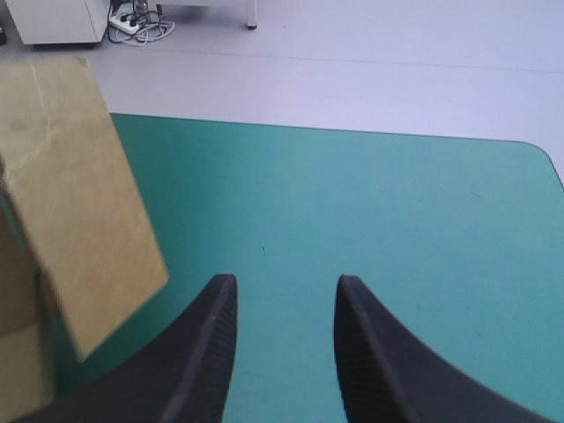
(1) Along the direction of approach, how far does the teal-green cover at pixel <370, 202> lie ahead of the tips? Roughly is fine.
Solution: Roughly 0.37 m.
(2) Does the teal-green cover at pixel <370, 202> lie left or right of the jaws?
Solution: Right, no doubt.
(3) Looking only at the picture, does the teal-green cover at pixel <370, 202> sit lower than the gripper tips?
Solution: No.
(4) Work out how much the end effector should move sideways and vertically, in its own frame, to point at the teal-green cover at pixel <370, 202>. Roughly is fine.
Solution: Shift 0.10 m to the right and 0.12 m down.
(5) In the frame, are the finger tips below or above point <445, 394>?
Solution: In the frame, the finger tips are above point <445, 394>.
